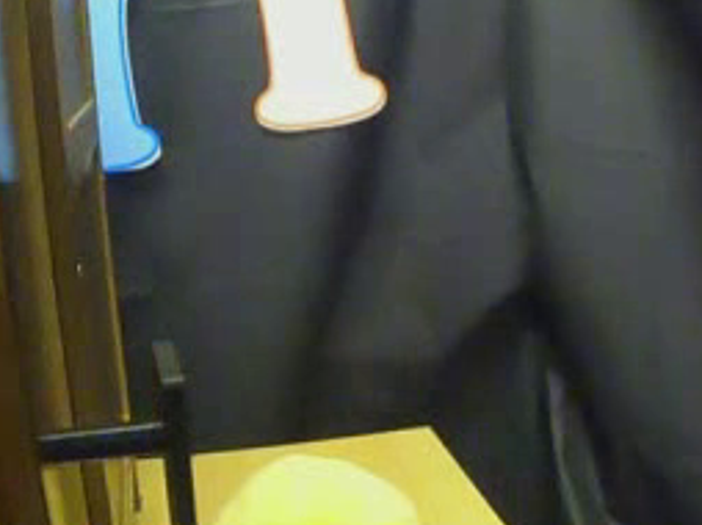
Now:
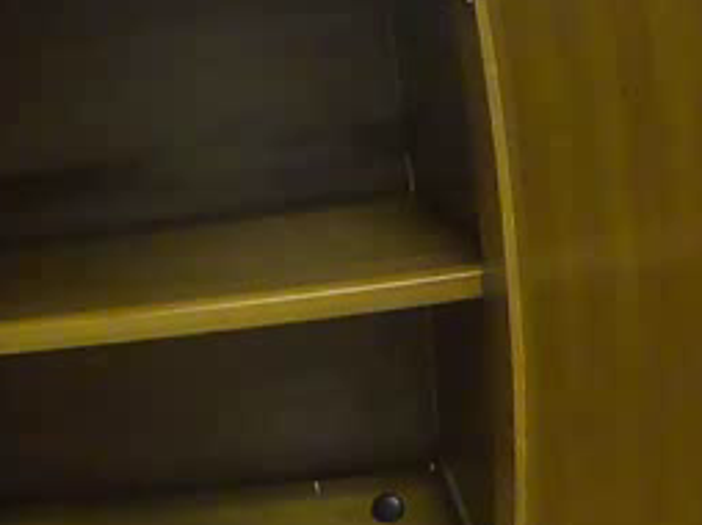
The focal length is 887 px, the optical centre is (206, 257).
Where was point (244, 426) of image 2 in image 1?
out of view
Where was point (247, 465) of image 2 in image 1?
out of view
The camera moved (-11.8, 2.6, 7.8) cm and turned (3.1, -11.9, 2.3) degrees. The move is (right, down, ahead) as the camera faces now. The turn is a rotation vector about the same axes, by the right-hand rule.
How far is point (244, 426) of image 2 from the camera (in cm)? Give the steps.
Same point in image 1: out of view, so can't triangulate
Estimated depth ≈ 77.6 cm
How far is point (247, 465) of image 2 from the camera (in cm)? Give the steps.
Same point in image 1: out of view, so can't triangulate
Estimated depth ≈ 78.4 cm
